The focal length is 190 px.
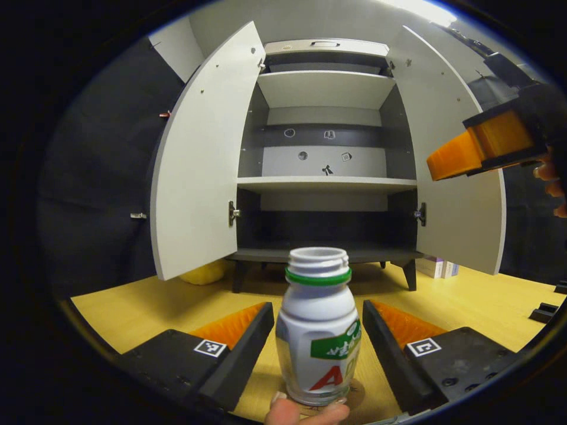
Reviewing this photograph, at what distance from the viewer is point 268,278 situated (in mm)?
599

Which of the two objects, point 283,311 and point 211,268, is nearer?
point 283,311

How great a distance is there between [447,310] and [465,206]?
0.271 m

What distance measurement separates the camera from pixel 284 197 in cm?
69.9

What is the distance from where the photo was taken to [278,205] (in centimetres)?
70.4

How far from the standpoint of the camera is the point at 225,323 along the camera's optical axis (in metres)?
0.104

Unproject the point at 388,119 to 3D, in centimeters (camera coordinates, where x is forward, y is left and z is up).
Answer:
(55.9, -38.1, 41.3)

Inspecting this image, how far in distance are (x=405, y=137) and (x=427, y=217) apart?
0.299 meters

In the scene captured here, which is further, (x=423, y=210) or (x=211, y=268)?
(x=211, y=268)

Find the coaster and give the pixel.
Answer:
[361,395]

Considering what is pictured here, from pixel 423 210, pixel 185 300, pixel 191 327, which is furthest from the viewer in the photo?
pixel 185 300

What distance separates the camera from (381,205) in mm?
638

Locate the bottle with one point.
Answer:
(318, 330)

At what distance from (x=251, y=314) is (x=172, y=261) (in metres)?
0.186

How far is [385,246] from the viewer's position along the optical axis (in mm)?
492

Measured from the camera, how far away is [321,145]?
0.696 metres

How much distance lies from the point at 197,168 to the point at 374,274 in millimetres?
622

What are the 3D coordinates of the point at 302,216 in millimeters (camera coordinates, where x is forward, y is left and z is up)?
(695, -68, -16)

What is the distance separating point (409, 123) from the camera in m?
0.390
